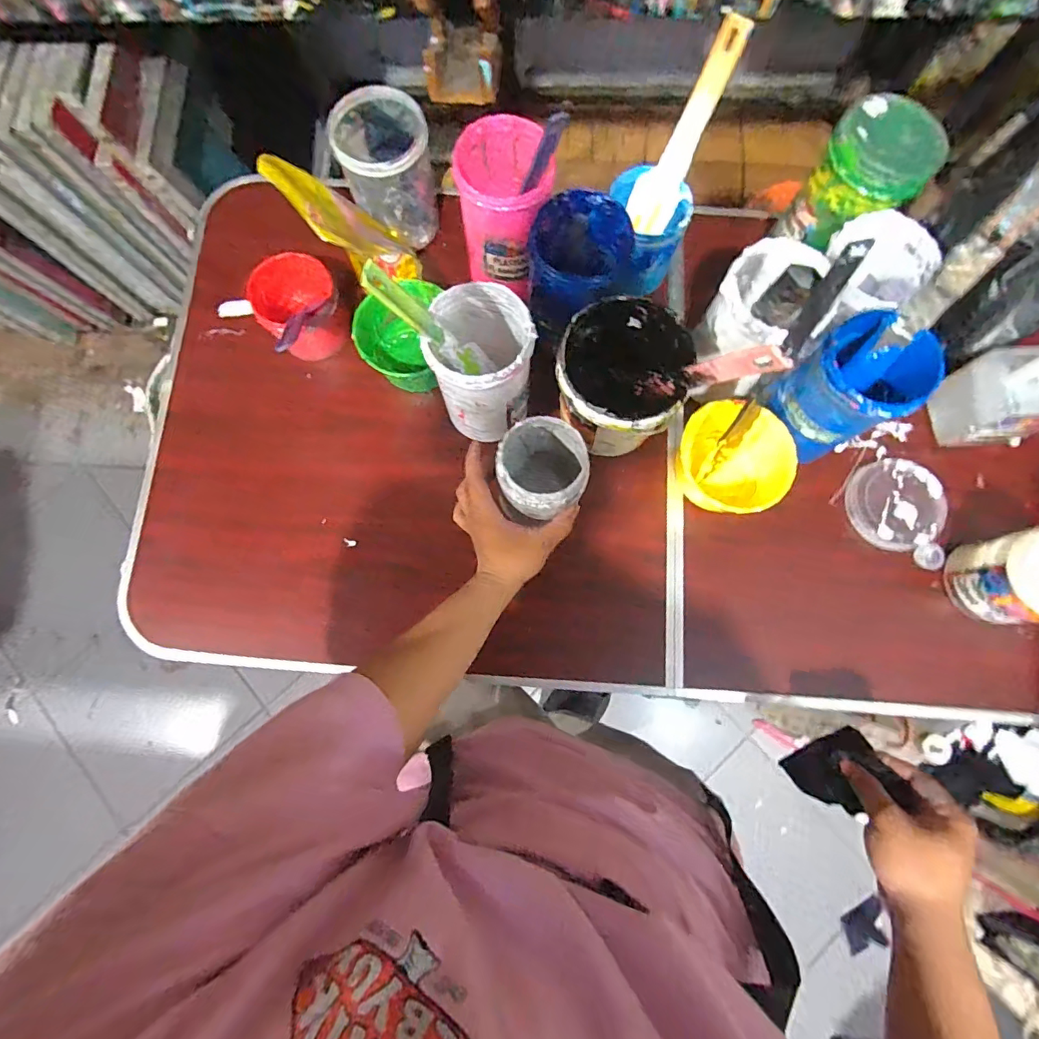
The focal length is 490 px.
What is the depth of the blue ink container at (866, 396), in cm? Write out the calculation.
Opposite edges: (782, 422), (933, 334)
Actual size ≈ 17.5 cm
Apparent size = √((933 − 782)² + (422 − 334)²) = 175 px
Depth = focal length × actual size / apparent size = 490 × 17.5 / 175 = 49.0 cm
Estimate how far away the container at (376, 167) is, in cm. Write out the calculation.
Opposite edges: (395, 88), (415, 250)
Actual size ≈ 18.4 cm
Apparent size = √((415 − 395)² + (250 − 88)²) = 163 px
Depth = focal length × actual size / apparent size = 490 × 18.4 / 163 = 55.3 cm
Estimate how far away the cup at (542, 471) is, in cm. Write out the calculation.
Opposite edges: (541, 415), (541, 525)
Actual size ≈ 10.4 cm
Apparent size = 525 − 415 = 110 px
Depth = focal length × actual size / apparent size = 490 × 10.4 / 110 = 46.3 cm
